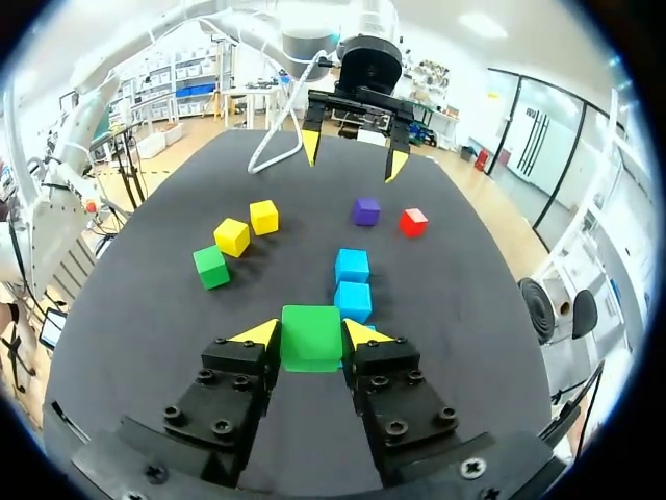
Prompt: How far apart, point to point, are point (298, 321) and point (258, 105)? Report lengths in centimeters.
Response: 400.3 centimeters

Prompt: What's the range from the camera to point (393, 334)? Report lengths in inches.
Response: 7.9 inches

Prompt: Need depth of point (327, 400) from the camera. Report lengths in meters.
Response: 0.149 meters

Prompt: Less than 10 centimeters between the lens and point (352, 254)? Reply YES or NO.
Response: NO

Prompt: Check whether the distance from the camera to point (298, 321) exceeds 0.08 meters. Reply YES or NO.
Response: YES

